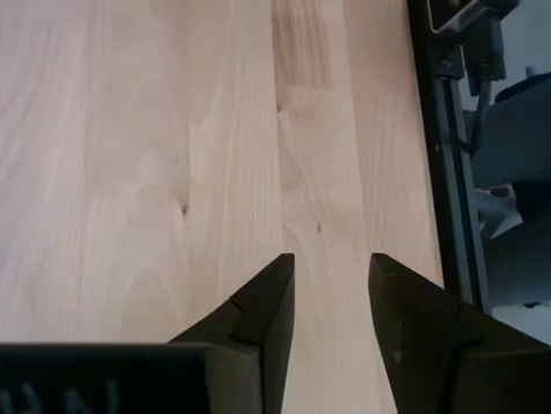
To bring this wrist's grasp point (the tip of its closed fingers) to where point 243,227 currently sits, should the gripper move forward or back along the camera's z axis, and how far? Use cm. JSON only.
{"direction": "forward", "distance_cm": 8.1}

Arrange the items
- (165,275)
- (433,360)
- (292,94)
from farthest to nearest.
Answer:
(292,94), (165,275), (433,360)

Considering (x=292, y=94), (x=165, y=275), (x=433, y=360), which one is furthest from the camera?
(x=292, y=94)

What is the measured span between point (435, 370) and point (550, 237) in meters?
0.614

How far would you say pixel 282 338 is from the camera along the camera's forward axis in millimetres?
80

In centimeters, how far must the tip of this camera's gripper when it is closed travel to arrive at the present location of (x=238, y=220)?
9.0

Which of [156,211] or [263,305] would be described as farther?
[156,211]

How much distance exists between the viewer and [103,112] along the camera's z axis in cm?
18.6

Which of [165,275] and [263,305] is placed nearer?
[263,305]

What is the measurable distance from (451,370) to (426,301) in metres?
0.015

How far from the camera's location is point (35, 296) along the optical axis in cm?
16.5

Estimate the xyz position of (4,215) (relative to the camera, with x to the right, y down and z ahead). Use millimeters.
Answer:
(-118, 4, 169)

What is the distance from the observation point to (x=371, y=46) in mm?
231

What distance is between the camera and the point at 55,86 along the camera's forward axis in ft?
0.604

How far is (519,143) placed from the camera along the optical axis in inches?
22.63

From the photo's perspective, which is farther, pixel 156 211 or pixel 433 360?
pixel 156 211

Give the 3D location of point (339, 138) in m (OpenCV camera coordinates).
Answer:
(0.037, -0.039, 0.212)

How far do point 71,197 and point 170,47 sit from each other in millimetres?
92

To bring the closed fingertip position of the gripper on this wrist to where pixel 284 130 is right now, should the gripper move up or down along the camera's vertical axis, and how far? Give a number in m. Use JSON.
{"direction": "up", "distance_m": 0.062}

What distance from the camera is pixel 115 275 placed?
0.566 feet

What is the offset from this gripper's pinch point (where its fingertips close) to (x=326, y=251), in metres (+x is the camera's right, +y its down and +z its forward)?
(0.010, 0.003, 0.088)

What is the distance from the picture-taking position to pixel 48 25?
0.621 ft

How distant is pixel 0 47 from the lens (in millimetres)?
183

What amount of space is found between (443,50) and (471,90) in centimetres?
3.6

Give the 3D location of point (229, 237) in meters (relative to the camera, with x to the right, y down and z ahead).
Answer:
(-0.023, 0.015, 0.187)

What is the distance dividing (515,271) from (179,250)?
22.02 inches

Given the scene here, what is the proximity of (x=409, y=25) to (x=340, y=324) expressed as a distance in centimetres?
19.7
